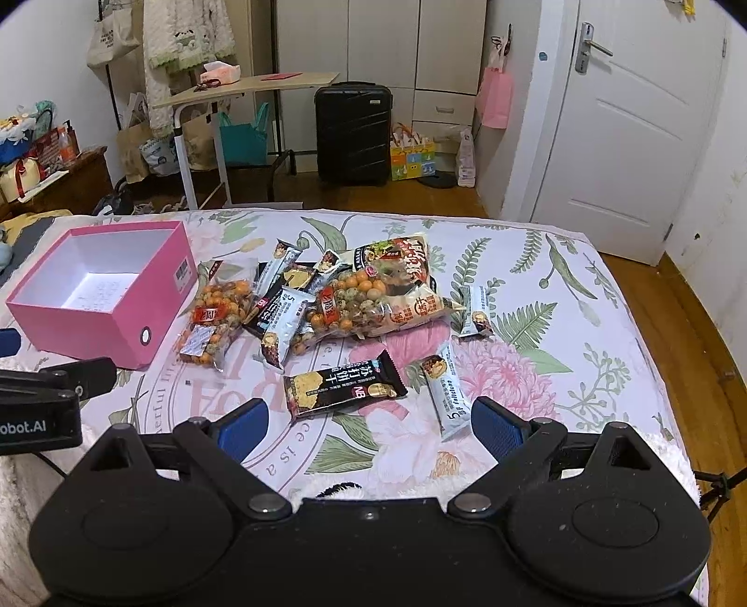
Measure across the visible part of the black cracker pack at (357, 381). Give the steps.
Physical size ≈ 12.6 cm
Edge pixels: (286, 396), (398, 373)
Size in the image = √((398 − 286)² + (396 − 373)²) = 114 px
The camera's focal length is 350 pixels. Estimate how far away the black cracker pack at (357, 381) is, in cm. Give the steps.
Distance from the camera = focal length × physical size ÷ size in the image = 350 × 12.6 ÷ 114 = 38.7 cm
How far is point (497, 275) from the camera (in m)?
0.528
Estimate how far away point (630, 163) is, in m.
1.069
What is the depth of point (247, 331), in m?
0.450
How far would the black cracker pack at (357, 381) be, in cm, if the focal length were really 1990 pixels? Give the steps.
Distance from the camera = focal length × physical size ÷ size in the image = 1990 × 12.6 ÷ 114 = 219.9 cm
